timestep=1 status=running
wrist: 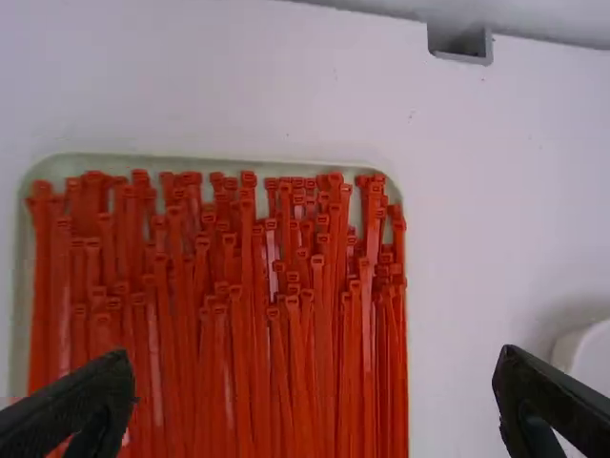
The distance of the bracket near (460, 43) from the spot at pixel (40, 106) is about 0.354 m.
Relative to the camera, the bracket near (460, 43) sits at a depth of 0.354 m.
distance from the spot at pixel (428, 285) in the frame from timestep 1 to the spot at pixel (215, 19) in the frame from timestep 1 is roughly 0.266 m
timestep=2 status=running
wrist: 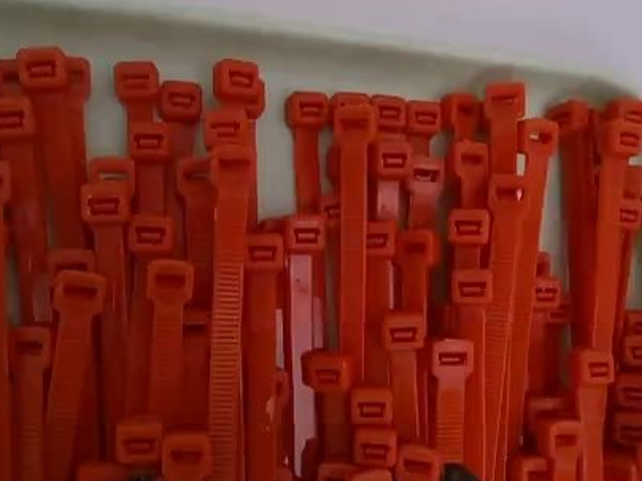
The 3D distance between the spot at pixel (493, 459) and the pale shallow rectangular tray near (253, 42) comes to 0.109 m.
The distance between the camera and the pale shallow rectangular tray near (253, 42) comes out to 0.143 m.
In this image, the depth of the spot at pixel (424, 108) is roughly 0.155 m.
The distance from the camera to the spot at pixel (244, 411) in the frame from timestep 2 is 0.128 m.
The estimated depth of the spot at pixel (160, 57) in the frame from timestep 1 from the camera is 0.264 m.
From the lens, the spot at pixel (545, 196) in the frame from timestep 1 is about 0.346 m away.
